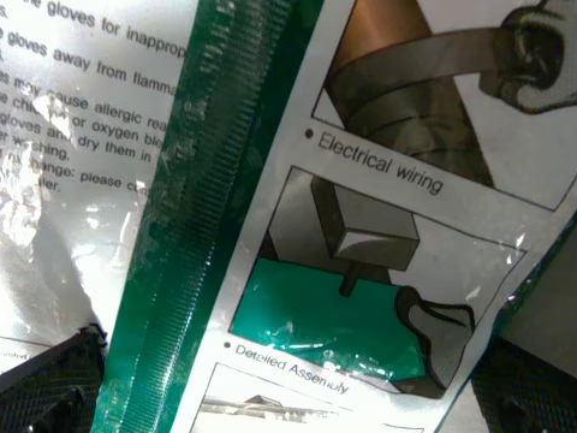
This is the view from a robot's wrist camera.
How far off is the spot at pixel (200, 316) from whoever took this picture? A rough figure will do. About 9 centimetres from the camera.
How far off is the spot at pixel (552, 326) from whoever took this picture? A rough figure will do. Estimated at 9 centimetres.
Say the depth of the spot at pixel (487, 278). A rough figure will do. Depth: 9 centimetres.
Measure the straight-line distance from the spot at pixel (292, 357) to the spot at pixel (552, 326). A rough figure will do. Around 6 centimetres.
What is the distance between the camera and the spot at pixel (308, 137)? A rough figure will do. Close to 8 centimetres.
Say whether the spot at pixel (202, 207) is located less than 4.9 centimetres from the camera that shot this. nope
